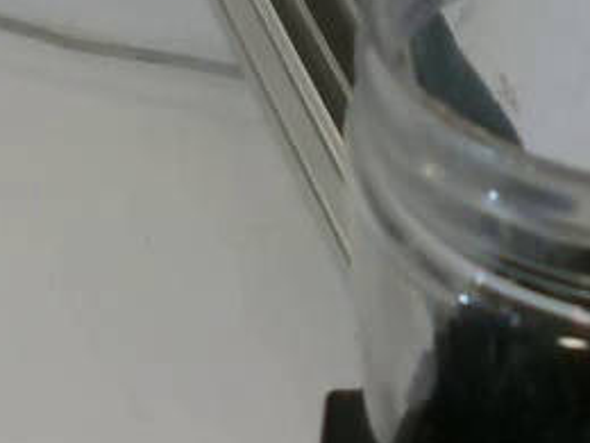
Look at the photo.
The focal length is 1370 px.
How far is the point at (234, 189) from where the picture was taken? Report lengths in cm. 75.6 centimeters
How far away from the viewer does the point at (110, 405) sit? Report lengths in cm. 65.5 centimeters
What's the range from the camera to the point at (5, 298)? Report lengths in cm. 68.3 centimeters
